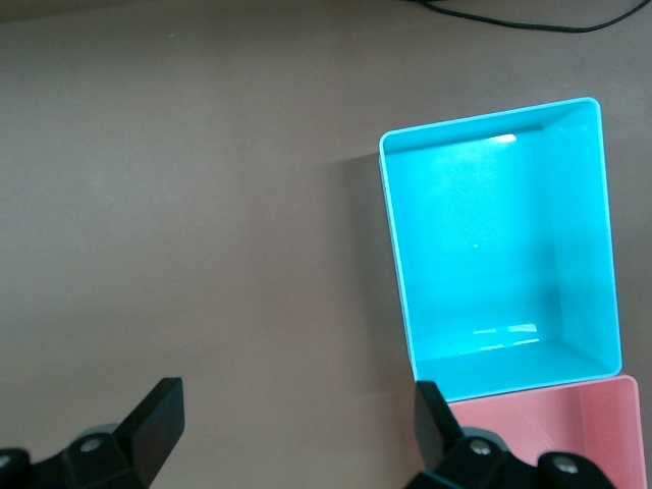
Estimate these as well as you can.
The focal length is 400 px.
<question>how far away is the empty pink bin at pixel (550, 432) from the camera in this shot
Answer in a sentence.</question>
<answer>I'd say 57.3 centimetres.</answer>
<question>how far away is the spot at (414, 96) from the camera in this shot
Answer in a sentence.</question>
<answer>I'd say 52.7 centimetres.</answer>
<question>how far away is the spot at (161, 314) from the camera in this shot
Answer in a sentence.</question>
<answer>I'd say 56.3 centimetres.</answer>
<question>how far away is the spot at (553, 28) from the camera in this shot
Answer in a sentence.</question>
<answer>I'd say 51.5 centimetres.</answer>
